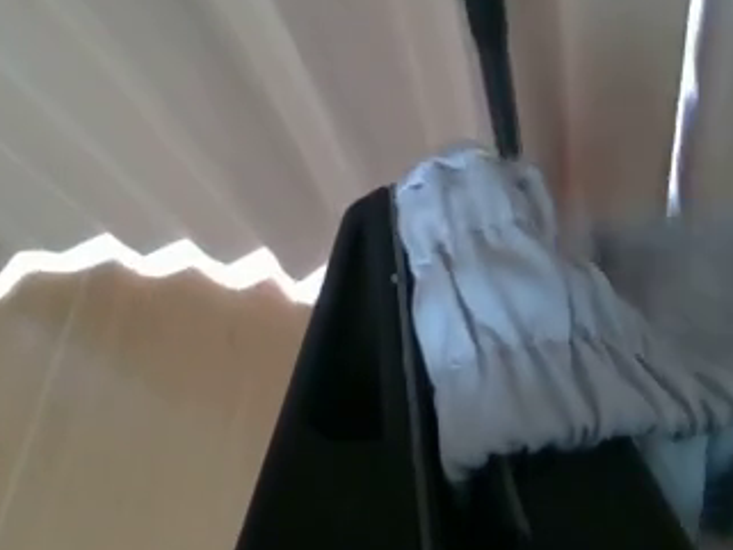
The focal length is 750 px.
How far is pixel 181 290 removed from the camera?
145.6cm

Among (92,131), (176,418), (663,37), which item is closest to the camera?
(663,37)

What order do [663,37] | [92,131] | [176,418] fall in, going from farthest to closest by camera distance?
1. [176,418]
2. [92,131]
3. [663,37]

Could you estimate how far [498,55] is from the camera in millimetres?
550

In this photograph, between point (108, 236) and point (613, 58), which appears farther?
point (108, 236)

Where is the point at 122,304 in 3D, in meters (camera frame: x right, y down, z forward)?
(-0.480, 0.058, 1.480)

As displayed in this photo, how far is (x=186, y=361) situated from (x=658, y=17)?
0.995 meters

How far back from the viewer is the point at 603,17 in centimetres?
76.4

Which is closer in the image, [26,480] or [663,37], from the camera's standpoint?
[663,37]

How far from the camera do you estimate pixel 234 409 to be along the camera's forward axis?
1324mm

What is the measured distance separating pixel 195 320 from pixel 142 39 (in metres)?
0.665

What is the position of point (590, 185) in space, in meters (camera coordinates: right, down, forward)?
(0.312, -0.124, 1.038)

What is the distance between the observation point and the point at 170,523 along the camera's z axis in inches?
49.21

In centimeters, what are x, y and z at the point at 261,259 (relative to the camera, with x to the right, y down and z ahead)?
(-19.2, -2.9, 138.4)

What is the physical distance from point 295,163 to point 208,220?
271mm

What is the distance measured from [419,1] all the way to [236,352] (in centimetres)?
79.4

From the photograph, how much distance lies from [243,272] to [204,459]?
0.349 m

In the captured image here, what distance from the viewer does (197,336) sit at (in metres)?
1.406

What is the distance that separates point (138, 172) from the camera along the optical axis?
1158 mm

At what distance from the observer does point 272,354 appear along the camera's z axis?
1.350 metres

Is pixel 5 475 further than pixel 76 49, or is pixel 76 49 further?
pixel 5 475

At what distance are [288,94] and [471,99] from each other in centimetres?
22.6

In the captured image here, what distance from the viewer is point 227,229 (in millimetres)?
1301
